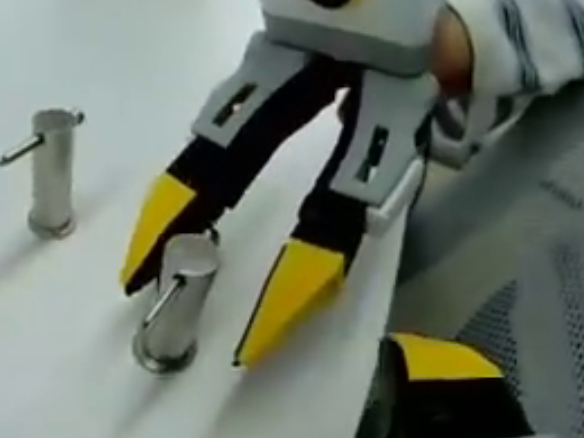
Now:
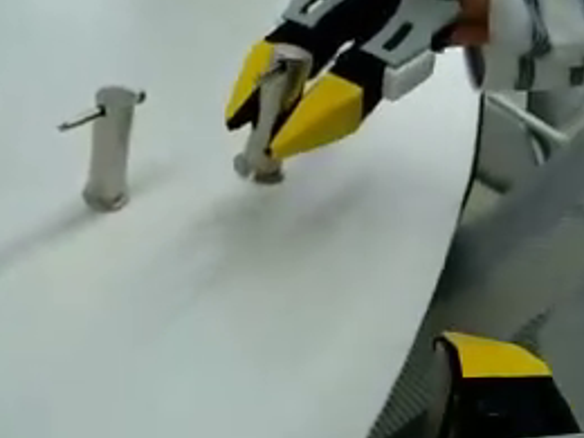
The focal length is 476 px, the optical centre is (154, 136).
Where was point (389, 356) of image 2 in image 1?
[356, 351]
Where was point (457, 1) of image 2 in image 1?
moved
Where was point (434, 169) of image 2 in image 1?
hidden
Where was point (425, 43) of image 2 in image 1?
moved
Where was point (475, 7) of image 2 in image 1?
moved
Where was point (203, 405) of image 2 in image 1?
[184, 428]
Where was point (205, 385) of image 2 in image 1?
[182, 408]
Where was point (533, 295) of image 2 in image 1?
[488, 272]
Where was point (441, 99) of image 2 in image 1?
hidden
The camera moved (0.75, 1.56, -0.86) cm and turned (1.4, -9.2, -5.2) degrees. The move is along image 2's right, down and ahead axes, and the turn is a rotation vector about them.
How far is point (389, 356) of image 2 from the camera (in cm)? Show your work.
Match in image 1: (356, 351)
Lens distortion: too large to triangulate
Depth ~ 19.2 cm
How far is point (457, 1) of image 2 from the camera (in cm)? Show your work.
Match in image 1: it moved, so can't triangulate
Depth ~ 21.0 cm
